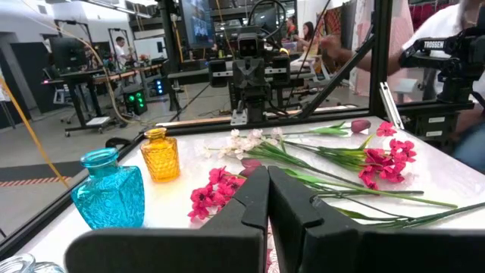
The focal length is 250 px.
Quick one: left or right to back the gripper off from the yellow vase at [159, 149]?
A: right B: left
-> A
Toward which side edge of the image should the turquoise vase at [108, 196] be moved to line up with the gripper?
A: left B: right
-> B
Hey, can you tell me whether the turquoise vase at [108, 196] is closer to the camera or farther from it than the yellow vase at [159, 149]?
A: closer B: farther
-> A
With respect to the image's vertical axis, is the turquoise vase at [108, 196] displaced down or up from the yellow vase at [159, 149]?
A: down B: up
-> A
